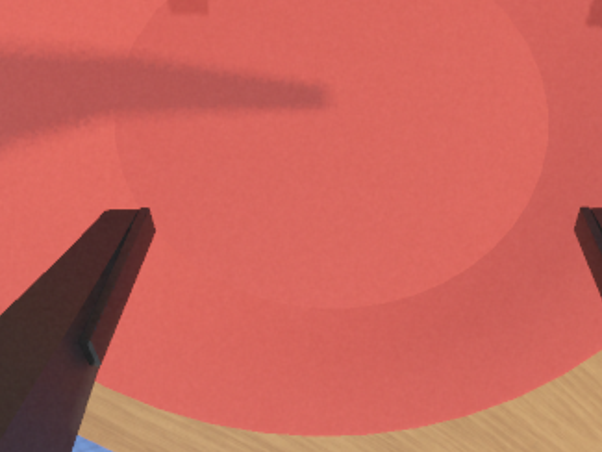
estimated depth of point x=301, y=145: 17.4 cm
the plate located at x=317, y=52 range from camera: 15.5 cm
point x=345, y=138 distance to camera: 17.1 cm
which farther point x=464, y=150 or point x=601, y=395: point x=601, y=395
point x=249, y=232 depth estimate: 19.6 cm
distance from point x=501, y=345 to the plate located at x=317, y=52: 12.3 cm
